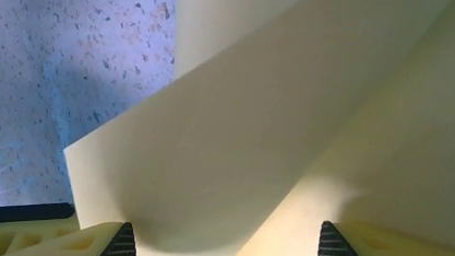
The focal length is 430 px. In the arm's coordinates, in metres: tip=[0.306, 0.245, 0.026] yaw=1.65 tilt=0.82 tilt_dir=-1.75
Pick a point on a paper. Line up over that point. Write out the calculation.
Paper: at (195, 164)
Where the gripper would land: (231, 240)
Gap right in the image ≈ -0.004 m
Gap up in the image ≈ 0.019 m
Image right, in the arm's axes = (cos(yaw), sin(yaw)) = (cos(1.65), sin(1.65)) = (-0.079, 0.997)
Image up, in the arm's axes = (-sin(yaw), cos(yaw)) = (-0.997, -0.079)
Move = gap right × image right + gap up × image up = -0.004 × (-0.079, 0.997) + 0.019 × (-0.997, -0.079) = (-0.019, -0.005) m
Goal = tip + move = (0.306, 0.245) + (-0.019, -0.005) = (0.287, 0.240) m
Length of the move = √((-0.019)² + (-0.005)²) = 0.01965 m
Lined up before the move (within 0.02 m)? 0.01965 < 0.02, so yes
